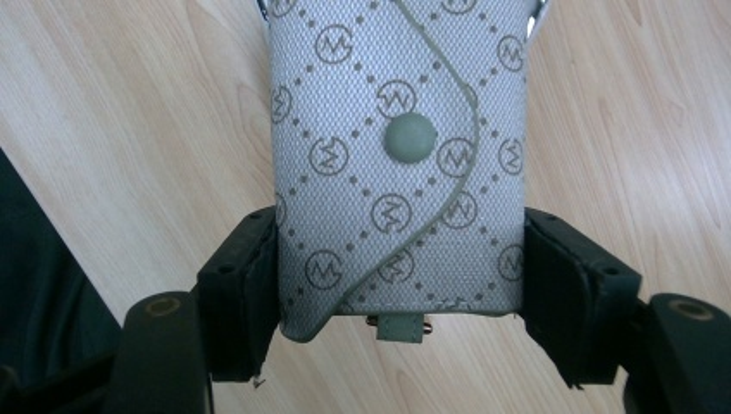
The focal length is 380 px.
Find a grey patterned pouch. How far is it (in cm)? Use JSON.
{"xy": [397, 156], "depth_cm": 7.9}
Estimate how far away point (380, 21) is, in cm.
7.7
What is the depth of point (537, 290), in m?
0.082
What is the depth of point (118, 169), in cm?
21.6
